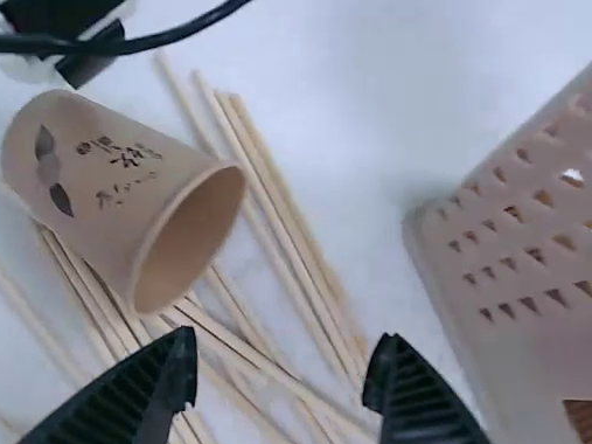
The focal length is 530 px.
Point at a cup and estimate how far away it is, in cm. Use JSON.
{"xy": [119, 194], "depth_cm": 17.8}
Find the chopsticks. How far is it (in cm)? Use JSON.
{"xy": [242, 361], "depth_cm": 24.7}
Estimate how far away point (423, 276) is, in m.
0.255
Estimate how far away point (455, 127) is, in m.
0.278
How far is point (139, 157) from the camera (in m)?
0.184
